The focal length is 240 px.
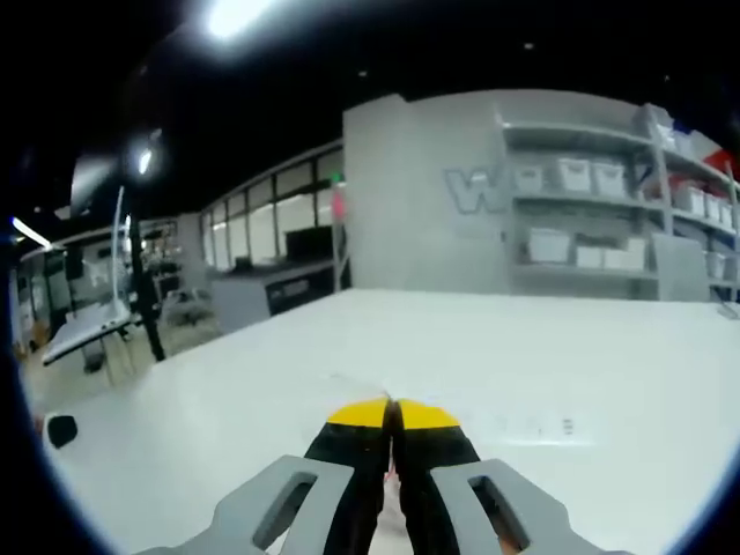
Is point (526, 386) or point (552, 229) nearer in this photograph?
point (526, 386)

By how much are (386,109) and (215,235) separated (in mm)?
4404

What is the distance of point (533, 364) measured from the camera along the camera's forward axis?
337 millimetres

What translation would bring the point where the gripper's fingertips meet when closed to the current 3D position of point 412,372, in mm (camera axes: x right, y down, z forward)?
(32, 81, 240)

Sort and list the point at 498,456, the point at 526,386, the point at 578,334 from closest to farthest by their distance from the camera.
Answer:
the point at 498,456, the point at 526,386, the point at 578,334

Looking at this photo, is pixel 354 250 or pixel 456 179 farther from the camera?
pixel 354 250

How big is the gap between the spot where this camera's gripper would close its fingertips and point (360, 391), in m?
0.23

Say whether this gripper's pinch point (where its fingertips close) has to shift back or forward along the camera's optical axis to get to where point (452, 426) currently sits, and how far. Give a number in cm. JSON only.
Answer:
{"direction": "back", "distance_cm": 4.8}

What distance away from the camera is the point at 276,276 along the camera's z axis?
6.666 feet

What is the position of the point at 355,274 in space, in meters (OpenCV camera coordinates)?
(-0.355, -0.139, 2.980)

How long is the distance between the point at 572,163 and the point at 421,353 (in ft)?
7.18

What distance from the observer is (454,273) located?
2.67m

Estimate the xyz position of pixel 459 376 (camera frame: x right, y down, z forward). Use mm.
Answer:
(113, 137, 342)

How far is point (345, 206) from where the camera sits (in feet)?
9.24

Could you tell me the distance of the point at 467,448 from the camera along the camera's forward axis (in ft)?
0.21

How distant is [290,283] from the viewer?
2172 mm

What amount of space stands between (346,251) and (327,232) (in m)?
0.35

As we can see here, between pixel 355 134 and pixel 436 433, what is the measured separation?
3287mm

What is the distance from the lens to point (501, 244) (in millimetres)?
2426

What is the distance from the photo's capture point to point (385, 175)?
2.72 metres

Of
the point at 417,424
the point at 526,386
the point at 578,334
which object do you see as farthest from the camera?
the point at 578,334

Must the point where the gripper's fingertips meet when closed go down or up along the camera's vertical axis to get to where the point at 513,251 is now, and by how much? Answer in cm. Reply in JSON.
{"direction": "up", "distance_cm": 40.0}

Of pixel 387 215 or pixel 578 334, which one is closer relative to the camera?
pixel 578 334

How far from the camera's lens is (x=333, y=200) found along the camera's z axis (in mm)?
2675

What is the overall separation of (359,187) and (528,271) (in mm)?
2130

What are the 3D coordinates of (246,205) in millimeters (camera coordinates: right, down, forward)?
(-2709, -1590, 4082)

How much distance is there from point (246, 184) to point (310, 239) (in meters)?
2.44
